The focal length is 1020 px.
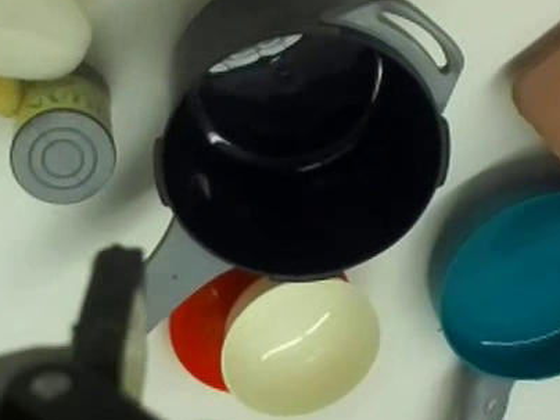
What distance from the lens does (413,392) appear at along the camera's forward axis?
23.24 inches

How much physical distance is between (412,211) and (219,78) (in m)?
0.113

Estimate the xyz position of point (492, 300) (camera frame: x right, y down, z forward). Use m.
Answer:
(0.114, 0.048, 0.560)

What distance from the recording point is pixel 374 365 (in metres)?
0.575

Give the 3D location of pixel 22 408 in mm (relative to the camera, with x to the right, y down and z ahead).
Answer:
(-28, 22, 111)

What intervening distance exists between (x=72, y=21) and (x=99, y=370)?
12.15 inches

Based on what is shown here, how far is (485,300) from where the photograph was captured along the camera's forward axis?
1.835ft

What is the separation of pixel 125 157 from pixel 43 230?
0.057m

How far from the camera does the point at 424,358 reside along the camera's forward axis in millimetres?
579

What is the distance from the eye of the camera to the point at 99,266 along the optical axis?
14.9 centimetres

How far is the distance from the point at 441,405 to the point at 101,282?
48.1 centimetres

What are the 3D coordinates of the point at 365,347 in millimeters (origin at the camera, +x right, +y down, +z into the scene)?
(42, 69, 520)

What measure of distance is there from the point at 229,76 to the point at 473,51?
0.393ft

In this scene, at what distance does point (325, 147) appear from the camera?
48.9cm

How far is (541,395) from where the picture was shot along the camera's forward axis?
2.016ft

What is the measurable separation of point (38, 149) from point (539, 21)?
247mm

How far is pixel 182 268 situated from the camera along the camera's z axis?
17.44 inches

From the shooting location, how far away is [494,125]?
1.689ft
